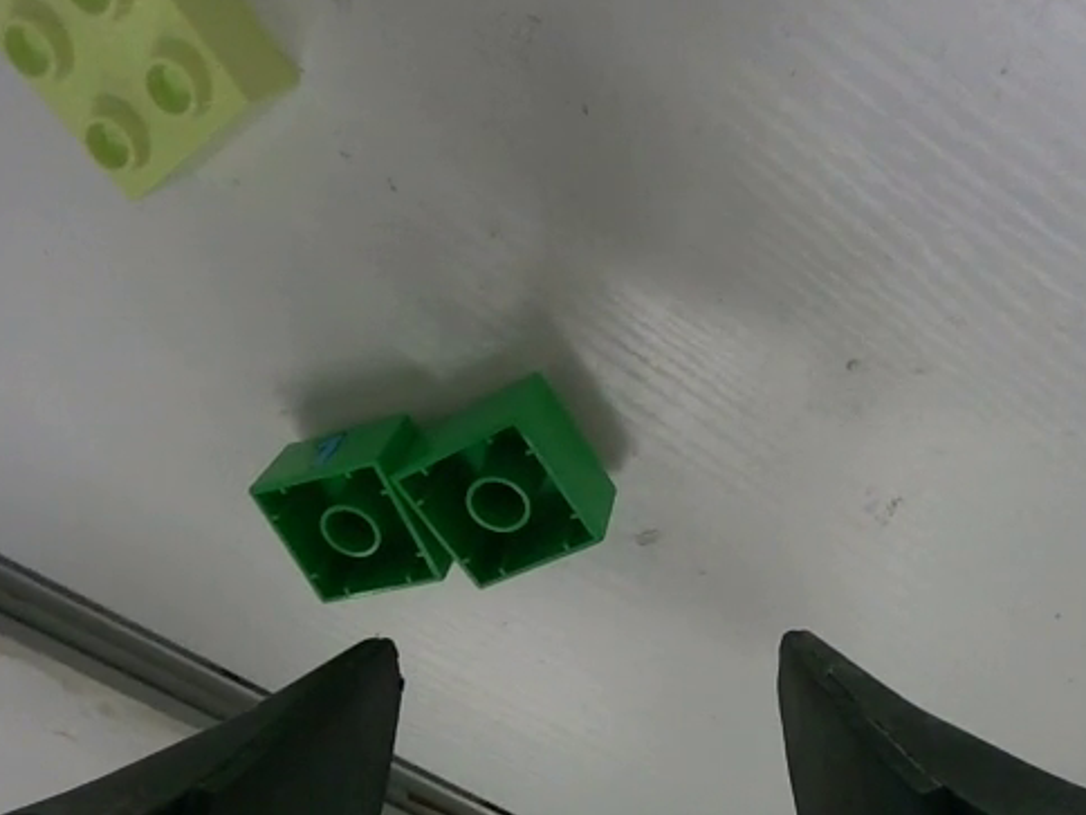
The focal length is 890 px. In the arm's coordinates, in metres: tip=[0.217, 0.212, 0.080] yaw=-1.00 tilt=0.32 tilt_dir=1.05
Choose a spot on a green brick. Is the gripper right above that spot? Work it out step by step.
Green brick: at (508, 481)
Where the gripper would land: (629, 502)
Error right in the picture ~ -0.022 m
Error up in the picture ~ 0.012 m
Picture right, in the arm's axes = (cos(yaw), sin(yaw)) = (cos(-1.00), sin(-1.00)) = (0.540, -0.841)
Picture up, in the arm's axes = (-sin(yaw), cos(yaw)) = (0.841, 0.540)
Move = error right * picture right + error up * picture up = -0.022 * (0.540, -0.841) + 0.012 * (0.841, 0.540) = (-0.002, 0.025) m
New position = tip + move = (0.217, 0.212) + (-0.002, 0.025) = (0.215, 0.237) m
Distance to move = sqrt((-0.002)**2 + 0.025**2) = 0.025 m
Lined up (within 0.02 m)? 0.025 >= 0.02, so no
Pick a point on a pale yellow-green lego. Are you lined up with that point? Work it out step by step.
Pale yellow-green lego: at (149, 72)
Where the gripper would land: (629, 502)
Error right in the picture ~ -0.071 m
Error up in the picture ~ 0.085 m
Picture right, in the arm's axes = (cos(yaw), sin(yaw)) = (cos(-1.00), sin(-1.00)) = (0.540, -0.841)
Picture up, in the arm's axes = (-sin(yaw), cos(yaw)) = (0.841, 0.540)
Move = error right * picture right + error up * picture up = -0.071 * (0.540, -0.841) + 0.085 * (0.841, 0.540) = (0.033, 0.106) m
New position = tip + move = (0.217, 0.212) + (0.033, 0.106) = (0.250, 0.318) m
Distance to move = sqrt(0.033**2 + 0.106**2) = 0.111 m
Lined up (within 0.02 m)? 0.111 >= 0.02, so no
